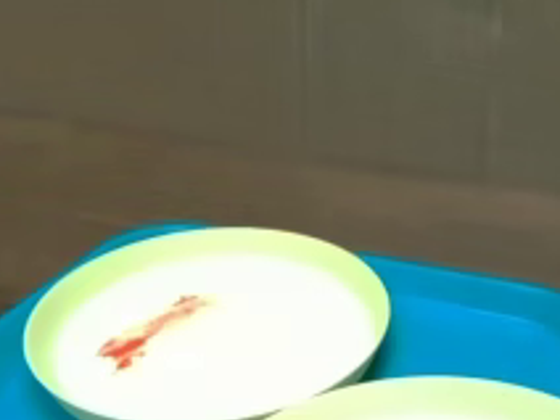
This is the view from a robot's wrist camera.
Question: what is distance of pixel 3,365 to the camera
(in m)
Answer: I'd say 0.445 metres.

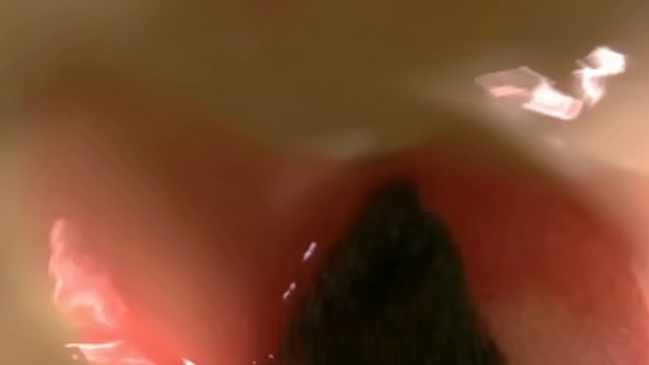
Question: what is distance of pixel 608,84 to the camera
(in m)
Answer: I'd say 0.078 metres.

